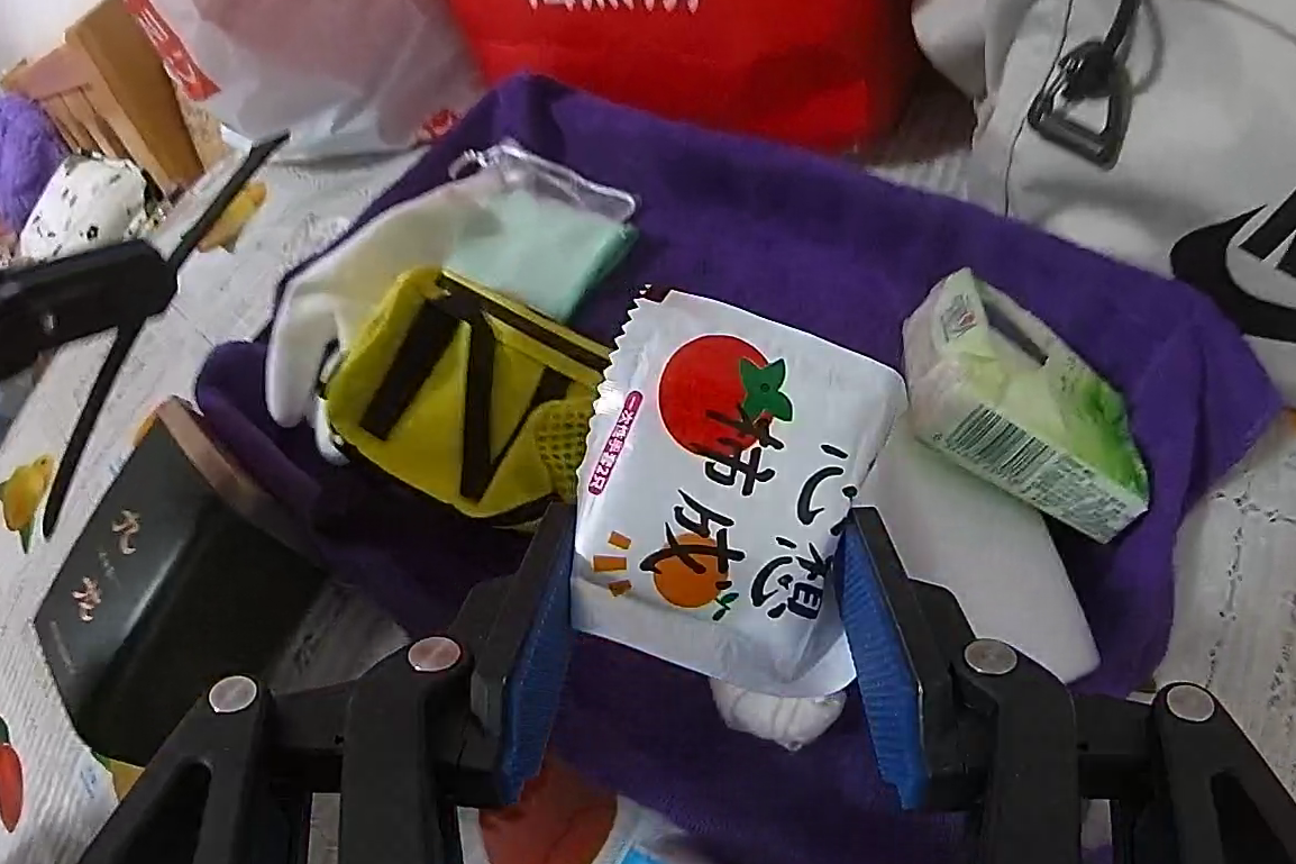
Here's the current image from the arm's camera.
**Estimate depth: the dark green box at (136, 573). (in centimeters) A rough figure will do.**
approximately 16 cm

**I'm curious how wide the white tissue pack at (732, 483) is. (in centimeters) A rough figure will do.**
approximately 4 cm

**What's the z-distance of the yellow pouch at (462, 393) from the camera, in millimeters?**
approximately 221 mm

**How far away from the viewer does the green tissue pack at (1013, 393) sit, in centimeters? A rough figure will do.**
approximately 15 cm

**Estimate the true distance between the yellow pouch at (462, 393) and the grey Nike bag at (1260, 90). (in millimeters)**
approximately 269 mm

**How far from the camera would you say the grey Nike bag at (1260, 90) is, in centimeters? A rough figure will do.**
approximately 14 cm

